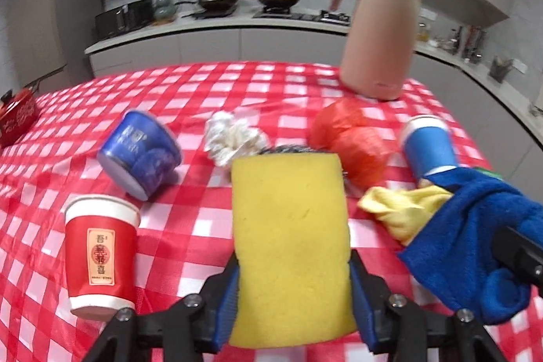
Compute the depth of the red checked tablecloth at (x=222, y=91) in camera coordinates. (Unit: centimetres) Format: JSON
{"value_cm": 36}

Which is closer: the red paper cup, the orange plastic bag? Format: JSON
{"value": "red paper cup"}

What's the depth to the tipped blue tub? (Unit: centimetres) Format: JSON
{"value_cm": 17}

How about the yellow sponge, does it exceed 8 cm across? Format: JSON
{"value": false}

